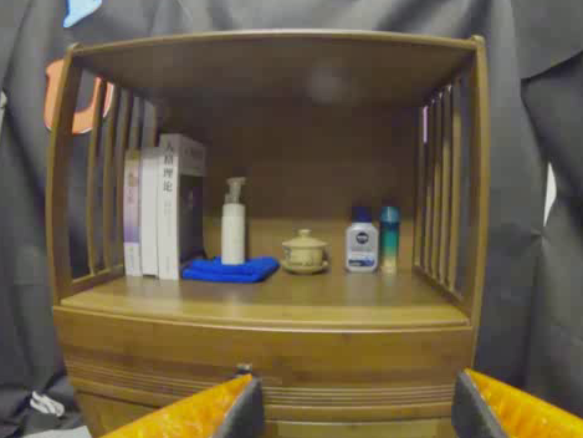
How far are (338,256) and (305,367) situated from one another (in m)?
0.38

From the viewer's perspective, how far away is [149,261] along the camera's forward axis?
66.2 cm

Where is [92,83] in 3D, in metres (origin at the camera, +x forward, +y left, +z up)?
(1.082, 0.649, 0.477)

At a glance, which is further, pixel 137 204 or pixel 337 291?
pixel 137 204

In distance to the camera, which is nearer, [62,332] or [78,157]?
[62,332]

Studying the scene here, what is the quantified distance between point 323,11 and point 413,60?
2.369 ft

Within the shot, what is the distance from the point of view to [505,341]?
39.01 inches

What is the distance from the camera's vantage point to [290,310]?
50.2 centimetres

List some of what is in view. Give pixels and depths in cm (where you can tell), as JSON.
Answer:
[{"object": "white spray bottle", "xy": [233, 223], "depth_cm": 75.5}, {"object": "top shelf", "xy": [277, 49], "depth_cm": 48.0}, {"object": "brown wooden cabinet", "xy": [271, 416]}, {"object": "small lidded pot", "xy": [305, 251], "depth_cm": 71.1}, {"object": "countertop", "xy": [265, 298], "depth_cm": 56.4}]

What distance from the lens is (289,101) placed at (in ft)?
2.47

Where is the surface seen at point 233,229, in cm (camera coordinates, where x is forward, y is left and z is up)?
(75.4, 11.1, -2.3)

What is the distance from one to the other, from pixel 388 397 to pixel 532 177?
2.835 feet

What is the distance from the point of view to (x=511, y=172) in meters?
0.97

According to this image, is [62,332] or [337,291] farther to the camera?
[337,291]

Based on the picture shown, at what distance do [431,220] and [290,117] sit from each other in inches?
14.26

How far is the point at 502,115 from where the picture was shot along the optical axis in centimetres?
97.2

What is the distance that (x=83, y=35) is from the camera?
3.607ft

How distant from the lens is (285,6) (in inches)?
40.99
